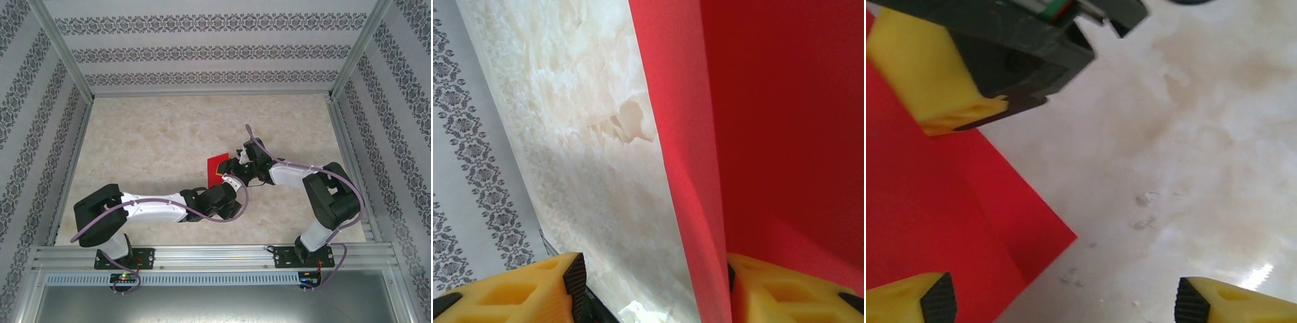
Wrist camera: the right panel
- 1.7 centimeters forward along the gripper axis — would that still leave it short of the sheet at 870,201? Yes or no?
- yes
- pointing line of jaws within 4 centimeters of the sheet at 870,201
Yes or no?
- no
